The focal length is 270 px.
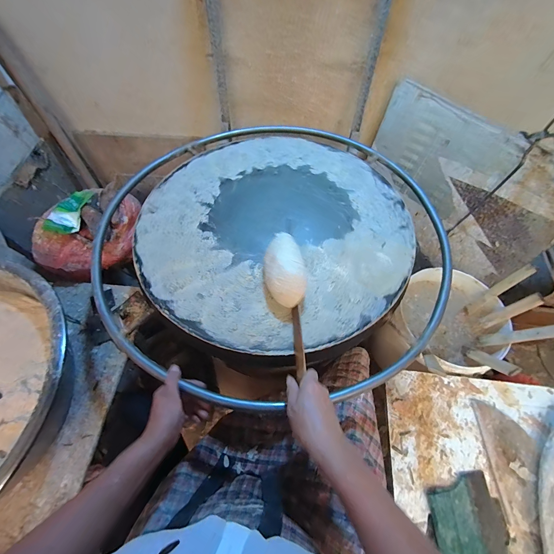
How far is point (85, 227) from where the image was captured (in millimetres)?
809

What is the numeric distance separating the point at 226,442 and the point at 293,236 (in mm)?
478

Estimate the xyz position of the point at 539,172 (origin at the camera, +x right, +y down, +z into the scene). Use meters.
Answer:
(0.648, -0.259, 0.670)

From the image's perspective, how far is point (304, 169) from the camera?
73.8cm

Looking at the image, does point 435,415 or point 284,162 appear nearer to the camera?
point 435,415

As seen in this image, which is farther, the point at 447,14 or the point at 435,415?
the point at 447,14

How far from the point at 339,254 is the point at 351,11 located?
2.152 ft

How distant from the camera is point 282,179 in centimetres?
71.2

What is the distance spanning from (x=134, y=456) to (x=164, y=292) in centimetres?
27.5

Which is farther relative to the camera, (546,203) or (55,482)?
(546,203)

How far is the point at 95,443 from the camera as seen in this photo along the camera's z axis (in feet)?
1.96

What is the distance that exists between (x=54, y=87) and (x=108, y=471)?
1.17m

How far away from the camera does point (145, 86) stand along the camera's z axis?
3.115 feet

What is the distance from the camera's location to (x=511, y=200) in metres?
0.73

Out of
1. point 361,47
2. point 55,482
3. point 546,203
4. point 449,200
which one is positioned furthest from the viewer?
point 449,200

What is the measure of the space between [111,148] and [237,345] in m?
1.05

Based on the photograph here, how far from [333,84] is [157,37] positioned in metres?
0.56

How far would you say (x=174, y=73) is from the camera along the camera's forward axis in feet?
2.99

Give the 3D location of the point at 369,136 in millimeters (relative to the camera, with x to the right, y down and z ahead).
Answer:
(328, -497, 960)

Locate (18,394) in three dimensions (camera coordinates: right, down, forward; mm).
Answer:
(-529, 240, 552)

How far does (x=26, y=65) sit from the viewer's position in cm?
86.4

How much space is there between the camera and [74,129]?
1.02m

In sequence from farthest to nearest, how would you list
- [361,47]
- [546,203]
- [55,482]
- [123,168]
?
1. [123,168]
2. [361,47]
3. [546,203]
4. [55,482]
